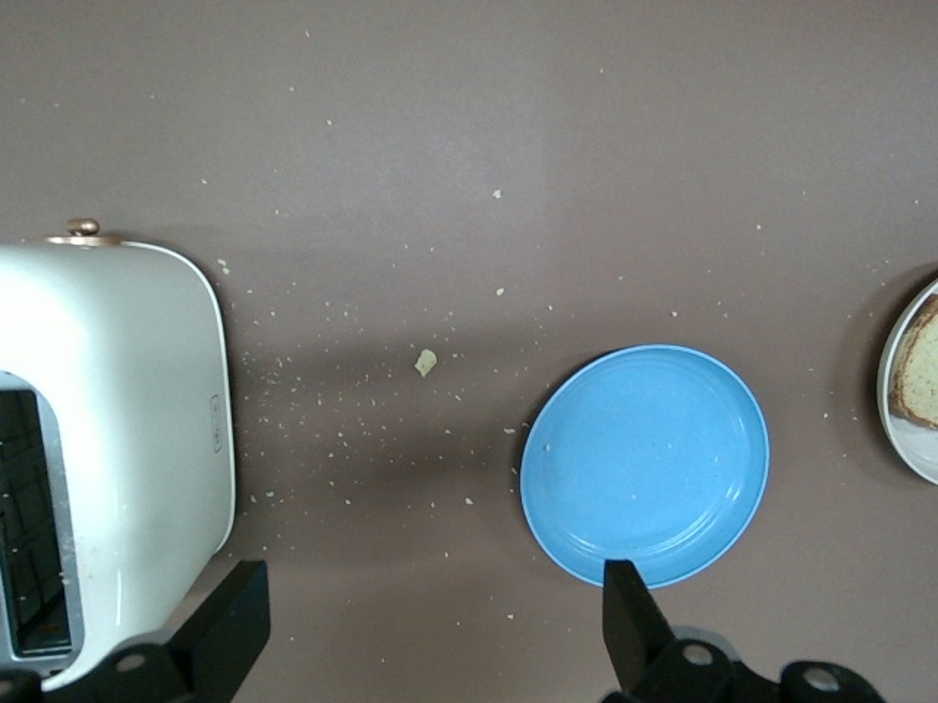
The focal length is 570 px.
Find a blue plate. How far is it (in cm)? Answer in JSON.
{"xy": [647, 460], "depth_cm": 45.2}
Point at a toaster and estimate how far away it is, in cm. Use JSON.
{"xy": [119, 454], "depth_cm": 25.6}
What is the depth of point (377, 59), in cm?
37.9
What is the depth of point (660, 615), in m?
0.120
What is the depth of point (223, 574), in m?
0.433
